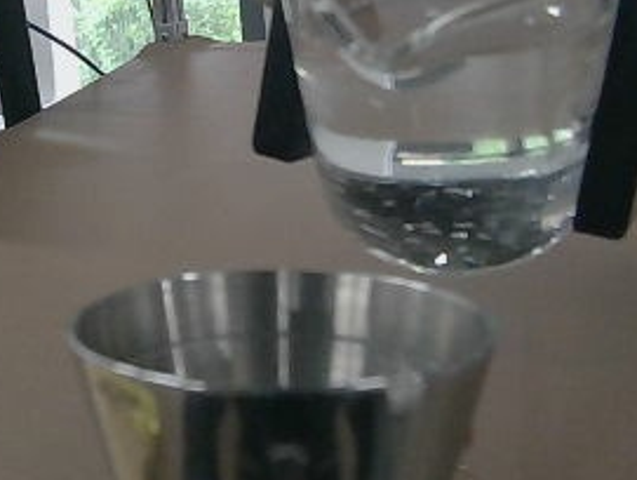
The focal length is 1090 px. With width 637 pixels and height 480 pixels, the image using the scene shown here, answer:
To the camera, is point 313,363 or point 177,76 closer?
point 313,363

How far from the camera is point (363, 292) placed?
13.9 cm

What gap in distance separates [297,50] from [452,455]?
0.245 ft

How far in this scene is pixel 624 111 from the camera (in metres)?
0.172

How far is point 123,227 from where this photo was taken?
0.806 metres

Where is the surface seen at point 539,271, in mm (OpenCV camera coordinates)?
(136, 19, 707)

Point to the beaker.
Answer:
(454, 31)

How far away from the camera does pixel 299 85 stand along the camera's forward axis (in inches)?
7.07

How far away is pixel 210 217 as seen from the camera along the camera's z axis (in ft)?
2.668

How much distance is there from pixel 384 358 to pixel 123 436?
0.119 feet

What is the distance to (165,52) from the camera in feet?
4.238

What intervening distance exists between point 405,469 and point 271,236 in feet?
2.177

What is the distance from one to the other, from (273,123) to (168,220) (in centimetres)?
62.6

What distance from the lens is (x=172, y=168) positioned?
3.023 feet

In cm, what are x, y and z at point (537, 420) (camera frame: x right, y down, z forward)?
(10.5, 8.6, 55.8)

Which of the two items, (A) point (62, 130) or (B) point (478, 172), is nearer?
(B) point (478, 172)

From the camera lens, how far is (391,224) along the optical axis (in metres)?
0.180

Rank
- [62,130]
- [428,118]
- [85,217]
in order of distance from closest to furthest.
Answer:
[428,118]
[85,217]
[62,130]
